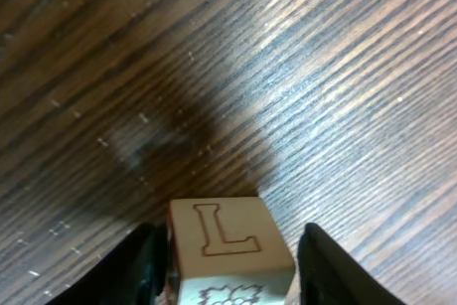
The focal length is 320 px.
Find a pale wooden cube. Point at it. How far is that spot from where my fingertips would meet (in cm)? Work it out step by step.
Where the fingertips would meet: at (218, 241), depth ≈ 9.5 cm
Pale wooden cube: at (232, 261), depth ≈ 8.0 cm
Ahead = object depth − fingertip depth = 8.0 − 9.5 = -1.5 cm
Right of the fingertips ≈ 0.4 cm
Down from the fingertips ≈ 0.0 cm
Straight-line distance = √(ahead² + right² + down²) = √((-1.5)² + 0.4² + 0.0²) = 1.6 cm
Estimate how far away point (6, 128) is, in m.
0.079
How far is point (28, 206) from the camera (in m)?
0.090
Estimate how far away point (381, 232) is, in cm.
13.5
